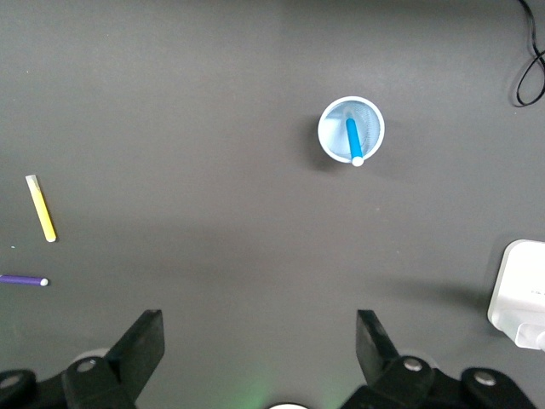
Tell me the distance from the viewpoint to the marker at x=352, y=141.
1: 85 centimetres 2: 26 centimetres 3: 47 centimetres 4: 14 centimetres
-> 3: 47 centimetres
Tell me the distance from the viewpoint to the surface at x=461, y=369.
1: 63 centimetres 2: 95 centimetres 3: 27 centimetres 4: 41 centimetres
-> 1: 63 centimetres
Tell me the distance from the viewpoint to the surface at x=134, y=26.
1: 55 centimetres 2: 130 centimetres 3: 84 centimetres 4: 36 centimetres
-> 1: 55 centimetres
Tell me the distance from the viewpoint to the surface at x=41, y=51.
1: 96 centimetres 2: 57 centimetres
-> 2: 57 centimetres
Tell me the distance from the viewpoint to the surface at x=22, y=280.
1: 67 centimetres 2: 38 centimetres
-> 1: 67 centimetres
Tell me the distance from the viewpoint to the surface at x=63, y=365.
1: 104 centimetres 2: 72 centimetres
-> 2: 72 centimetres
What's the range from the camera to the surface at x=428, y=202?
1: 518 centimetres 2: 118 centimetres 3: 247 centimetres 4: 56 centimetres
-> 4: 56 centimetres
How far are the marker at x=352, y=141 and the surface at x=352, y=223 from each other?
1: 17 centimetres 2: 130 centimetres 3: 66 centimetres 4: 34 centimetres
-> 1: 17 centimetres
